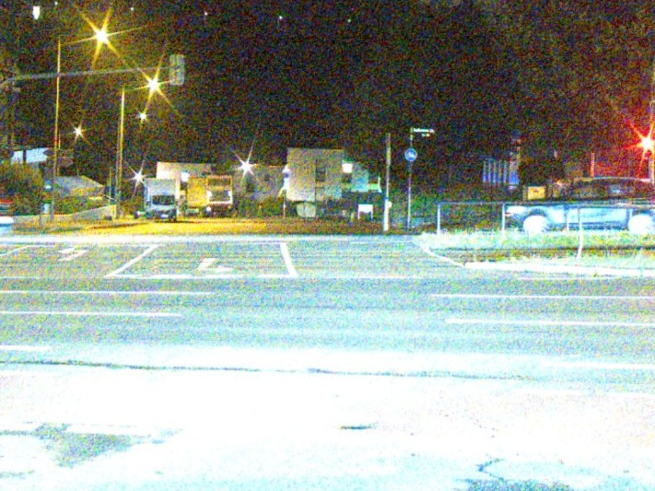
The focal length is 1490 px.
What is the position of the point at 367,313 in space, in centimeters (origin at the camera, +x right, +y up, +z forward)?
(47, -76, 1757)

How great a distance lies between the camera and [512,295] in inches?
795

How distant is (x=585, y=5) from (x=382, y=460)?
1859 inches

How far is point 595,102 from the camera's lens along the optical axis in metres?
50.9

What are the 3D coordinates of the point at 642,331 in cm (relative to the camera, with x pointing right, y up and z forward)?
(341, -88, 1605)

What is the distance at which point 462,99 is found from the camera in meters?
57.5

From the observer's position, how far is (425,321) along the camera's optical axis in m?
16.7

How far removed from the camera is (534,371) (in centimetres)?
1274

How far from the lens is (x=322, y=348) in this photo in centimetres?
1407

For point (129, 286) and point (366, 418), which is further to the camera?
point (129, 286)

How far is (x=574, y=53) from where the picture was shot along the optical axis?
51.5m

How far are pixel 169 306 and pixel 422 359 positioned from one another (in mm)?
5738

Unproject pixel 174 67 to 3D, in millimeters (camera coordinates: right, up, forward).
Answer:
(-5404, 5988, 52484)

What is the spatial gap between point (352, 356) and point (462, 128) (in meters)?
45.0

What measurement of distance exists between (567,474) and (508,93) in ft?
169

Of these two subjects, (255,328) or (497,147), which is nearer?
(255,328)

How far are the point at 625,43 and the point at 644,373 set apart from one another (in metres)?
39.4

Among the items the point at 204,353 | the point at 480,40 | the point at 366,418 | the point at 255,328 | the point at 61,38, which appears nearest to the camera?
the point at 366,418

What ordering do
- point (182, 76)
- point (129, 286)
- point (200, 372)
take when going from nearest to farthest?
point (200, 372)
point (129, 286)
point (182, 76)

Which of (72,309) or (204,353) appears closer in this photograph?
(204,353)

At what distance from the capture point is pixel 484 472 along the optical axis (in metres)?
8.38

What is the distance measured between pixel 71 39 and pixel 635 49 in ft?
92.9

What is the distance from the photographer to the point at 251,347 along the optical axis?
1405 centimetres
